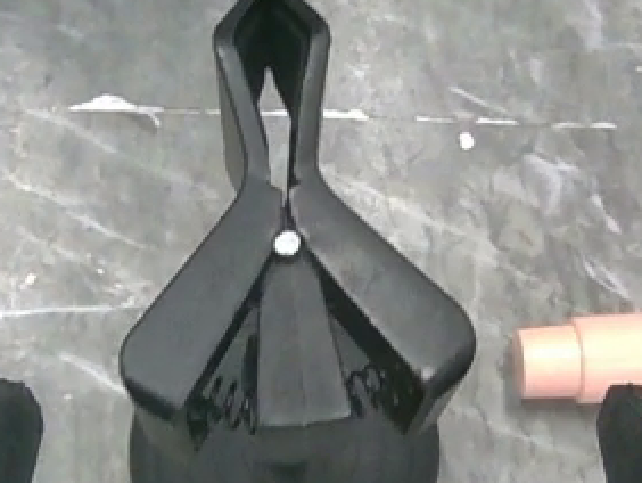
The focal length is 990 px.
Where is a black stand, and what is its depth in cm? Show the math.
Location: (299, 347)
Endpoints: (183, 269), (472, 353)
Size in the image = sqrt((472 - 183)^2 + (353 - 269)^2) = 301 px
Physical size: about 4.4 cm
Distance = focal length * physical size / size in the image = 990 * 4.4 / 301 = 14.5 cm
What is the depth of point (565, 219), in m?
0.386
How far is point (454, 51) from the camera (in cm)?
39.9
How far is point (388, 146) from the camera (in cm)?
38.8
